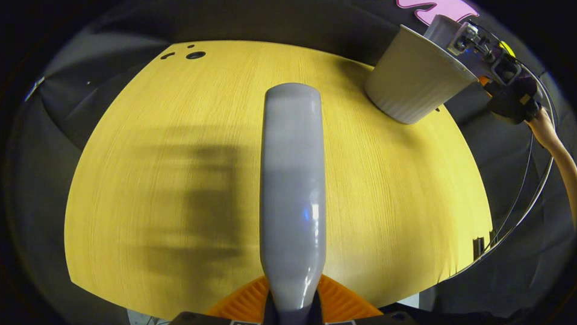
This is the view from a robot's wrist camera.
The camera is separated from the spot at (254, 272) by 18 cm.
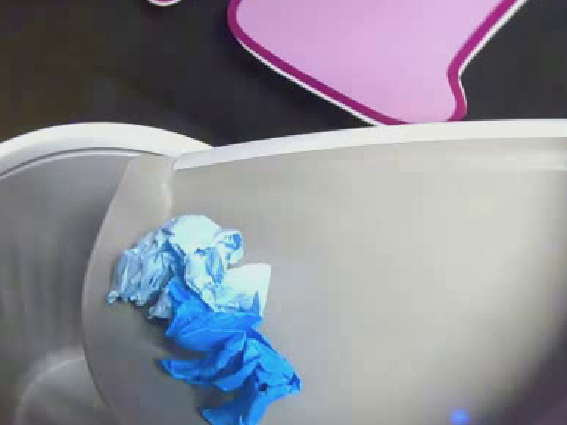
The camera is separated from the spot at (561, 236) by 14 cm.
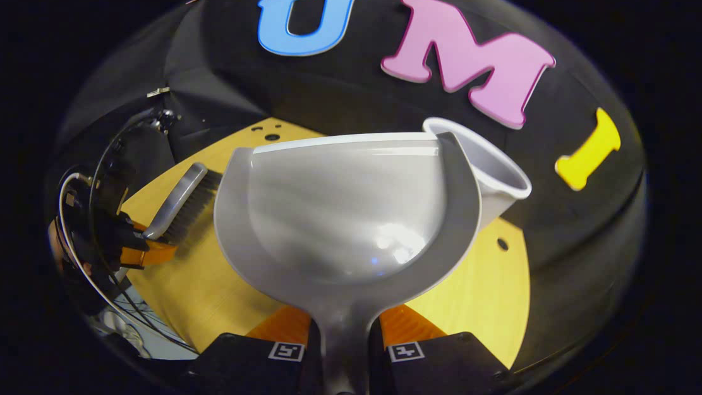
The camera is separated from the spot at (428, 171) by 16 cm.
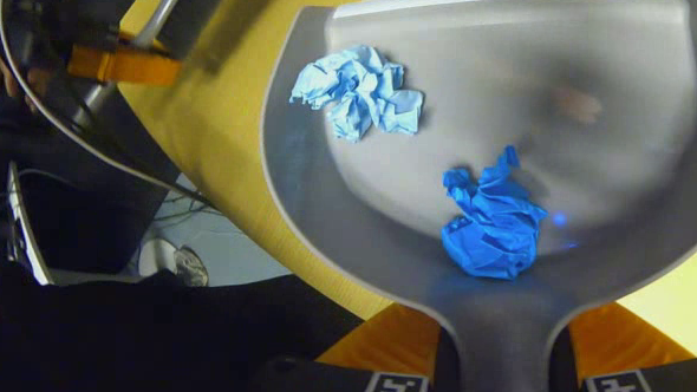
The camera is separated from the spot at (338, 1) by 29 cm.
